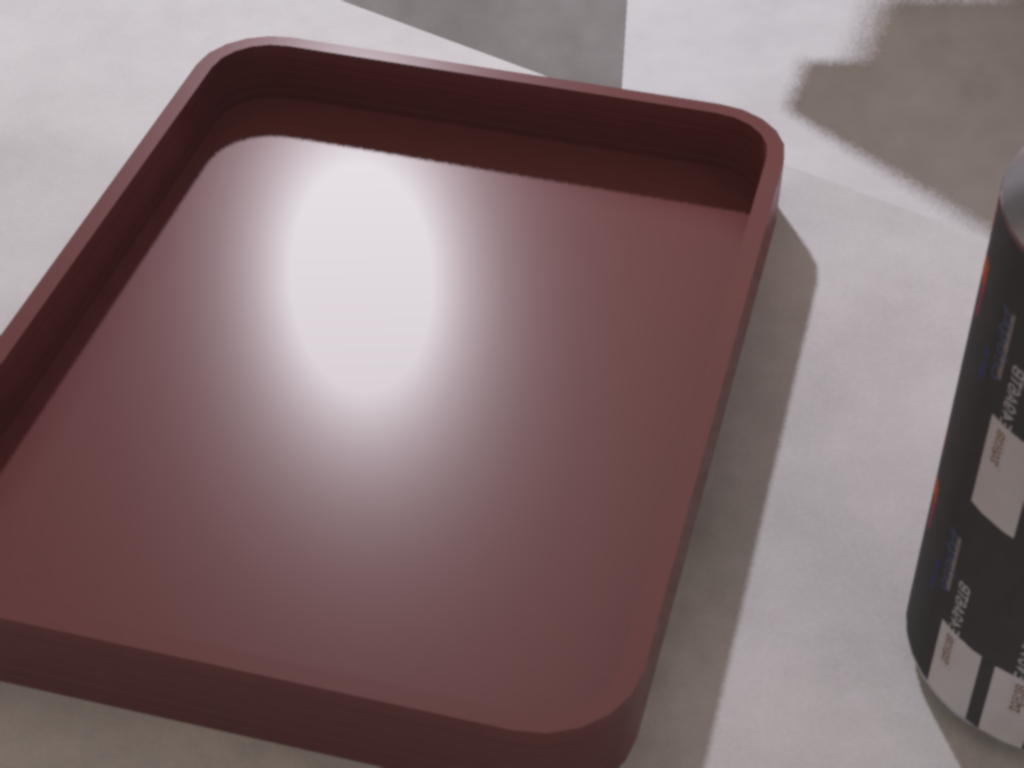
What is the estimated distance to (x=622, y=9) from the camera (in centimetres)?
82.8

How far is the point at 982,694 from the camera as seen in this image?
392mm

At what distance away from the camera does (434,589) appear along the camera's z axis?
0.427 m

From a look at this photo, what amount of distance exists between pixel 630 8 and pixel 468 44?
0.185 metres

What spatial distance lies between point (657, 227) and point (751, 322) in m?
0.043

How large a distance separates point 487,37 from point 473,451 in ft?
1.261

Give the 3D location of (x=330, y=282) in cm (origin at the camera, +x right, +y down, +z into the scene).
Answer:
(-4.8, -2.7, 50.8)

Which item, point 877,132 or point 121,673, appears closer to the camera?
point 121,673

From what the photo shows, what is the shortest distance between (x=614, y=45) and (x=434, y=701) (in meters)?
0.507

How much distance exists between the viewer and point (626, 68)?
36.49 inches

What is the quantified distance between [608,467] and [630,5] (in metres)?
0.556

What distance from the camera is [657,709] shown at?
407 mm

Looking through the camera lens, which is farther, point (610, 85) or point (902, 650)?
point (610, 85)

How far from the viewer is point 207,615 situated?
1.379ft

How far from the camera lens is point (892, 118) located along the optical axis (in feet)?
2.946

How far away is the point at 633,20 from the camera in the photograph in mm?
960

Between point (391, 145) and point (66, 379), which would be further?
point (391, 145)

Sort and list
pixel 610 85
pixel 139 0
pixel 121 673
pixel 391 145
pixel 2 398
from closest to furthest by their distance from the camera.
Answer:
pixel 121 673, pixel 2 398, pixel 391 145, pixel 139 0, pixel 610 85

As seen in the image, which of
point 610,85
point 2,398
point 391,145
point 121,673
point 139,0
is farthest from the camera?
point 610,85

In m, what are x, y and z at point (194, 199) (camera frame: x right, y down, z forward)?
(-0.088, -0.051, 0.535)

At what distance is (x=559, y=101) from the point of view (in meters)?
0.549

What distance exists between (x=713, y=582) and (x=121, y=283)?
179 millimetres

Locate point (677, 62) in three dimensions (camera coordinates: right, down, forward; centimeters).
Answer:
(8.0, -15.5, 93.2)
